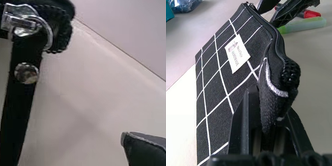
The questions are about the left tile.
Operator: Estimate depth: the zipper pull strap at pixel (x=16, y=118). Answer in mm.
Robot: Approximately 96 mm
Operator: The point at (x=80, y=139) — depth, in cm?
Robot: Approximately 12.6 cm
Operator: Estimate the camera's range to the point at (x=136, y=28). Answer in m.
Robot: Approximately 0.179 m
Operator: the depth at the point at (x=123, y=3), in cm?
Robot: Approximately 19.0 cm
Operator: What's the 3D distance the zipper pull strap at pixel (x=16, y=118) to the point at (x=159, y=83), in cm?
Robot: Approximately 8.7 cm
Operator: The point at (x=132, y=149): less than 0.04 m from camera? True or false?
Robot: False
